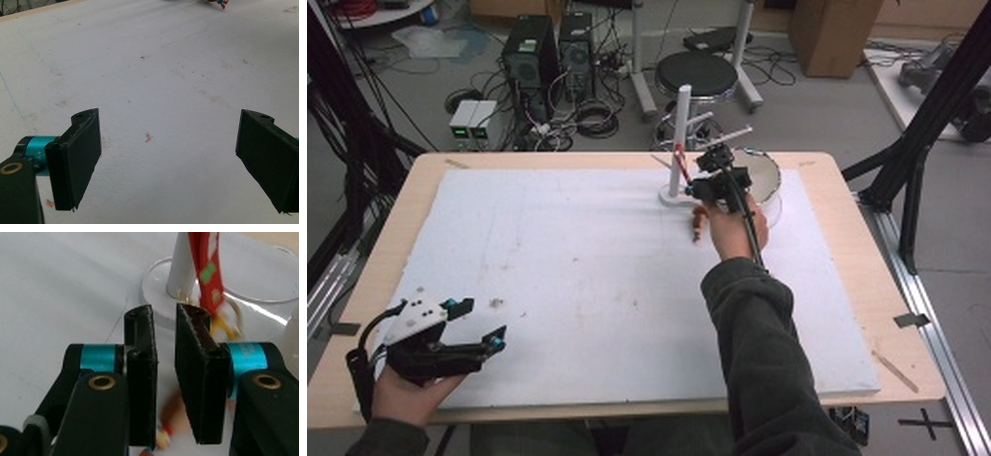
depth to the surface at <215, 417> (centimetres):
8.4
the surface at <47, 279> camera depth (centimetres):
25.1
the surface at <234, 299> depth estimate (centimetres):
24.5
